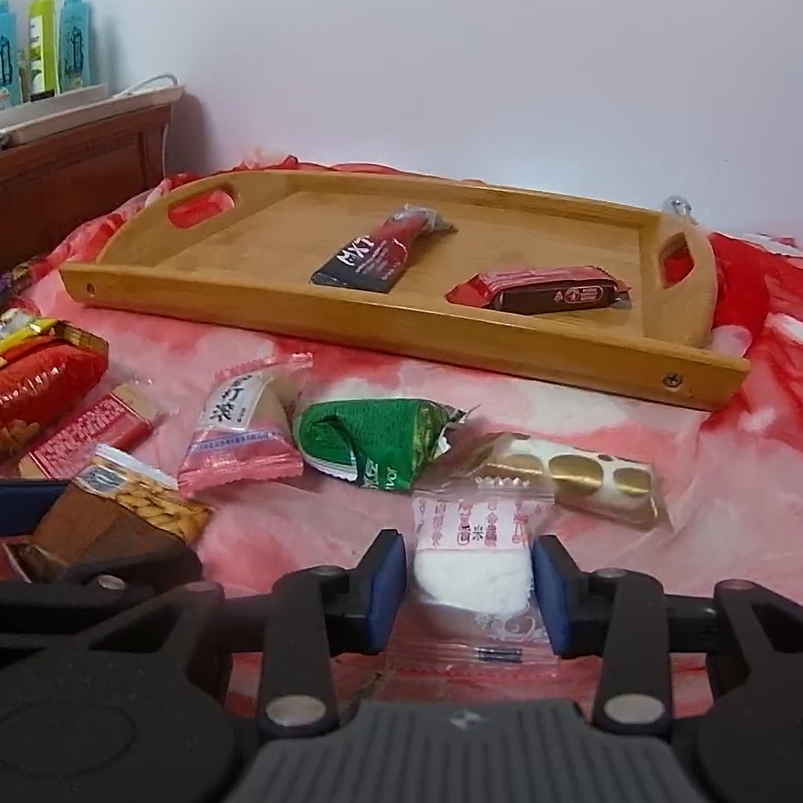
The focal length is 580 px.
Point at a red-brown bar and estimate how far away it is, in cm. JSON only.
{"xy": [543, 291], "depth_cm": 27.0}
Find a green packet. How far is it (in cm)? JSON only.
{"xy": [381, 438], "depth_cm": 18.2}
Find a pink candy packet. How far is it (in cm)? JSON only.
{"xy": [244, 430], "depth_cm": 18.3}
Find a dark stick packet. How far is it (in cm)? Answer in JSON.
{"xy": [381, 259], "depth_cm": 30.3}
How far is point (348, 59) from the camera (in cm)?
59.1
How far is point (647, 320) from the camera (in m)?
0.276
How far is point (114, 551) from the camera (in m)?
0.143
